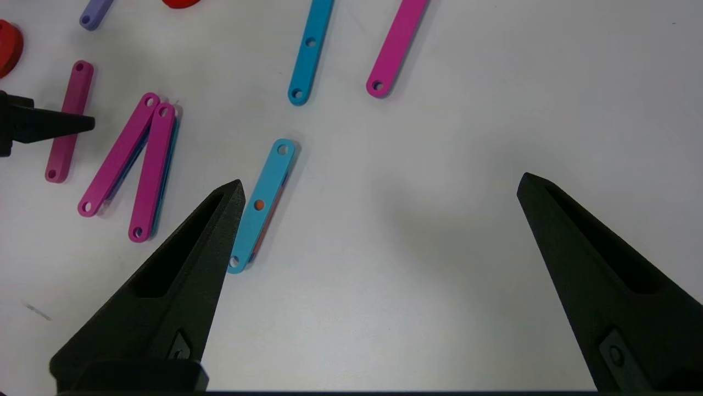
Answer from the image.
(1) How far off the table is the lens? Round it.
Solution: 11 inches
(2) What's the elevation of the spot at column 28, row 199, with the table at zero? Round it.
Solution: 0 inches
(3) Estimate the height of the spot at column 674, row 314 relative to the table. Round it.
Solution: 8 inches
